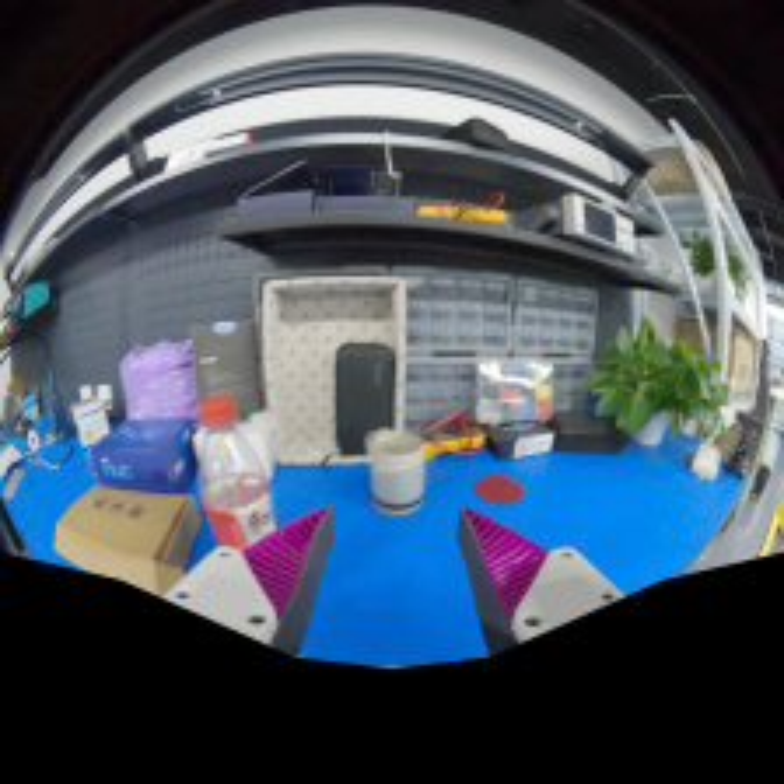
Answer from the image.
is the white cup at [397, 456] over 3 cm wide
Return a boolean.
True
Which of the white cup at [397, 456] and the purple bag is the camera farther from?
The purple bag
